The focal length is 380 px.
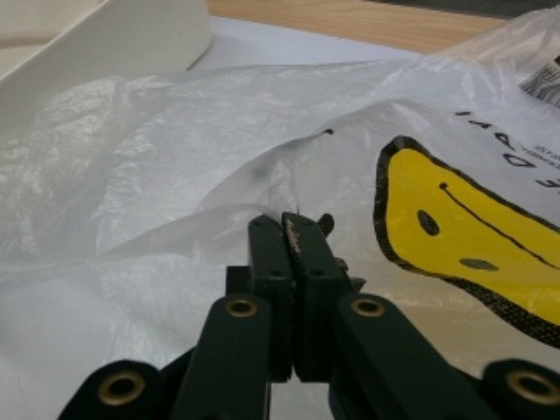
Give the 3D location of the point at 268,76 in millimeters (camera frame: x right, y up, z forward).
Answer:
(-9, 99, 280)

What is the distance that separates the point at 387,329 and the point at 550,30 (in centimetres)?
29.8

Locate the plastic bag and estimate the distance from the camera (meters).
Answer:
(135, 132), 0.253 meters

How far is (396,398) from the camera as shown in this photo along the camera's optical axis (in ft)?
0.17

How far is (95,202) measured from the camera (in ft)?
0.74

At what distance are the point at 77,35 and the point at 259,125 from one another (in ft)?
0.41

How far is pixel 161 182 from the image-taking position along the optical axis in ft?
0.77

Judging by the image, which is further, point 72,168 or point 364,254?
point 72,168

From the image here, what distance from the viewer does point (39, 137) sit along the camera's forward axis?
0.712ft

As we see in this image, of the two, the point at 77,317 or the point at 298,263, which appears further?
the point at 77,317

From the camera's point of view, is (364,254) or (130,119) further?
(130,119)

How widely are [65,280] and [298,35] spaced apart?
0.27 meters

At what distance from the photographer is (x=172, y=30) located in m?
0.28

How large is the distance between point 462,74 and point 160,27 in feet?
0.71

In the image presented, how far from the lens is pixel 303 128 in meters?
0.26

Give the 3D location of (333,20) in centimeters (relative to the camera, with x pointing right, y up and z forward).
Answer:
(5.1, 18.7, 37.8)

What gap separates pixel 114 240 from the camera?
219mm

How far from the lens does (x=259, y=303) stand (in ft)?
0.23
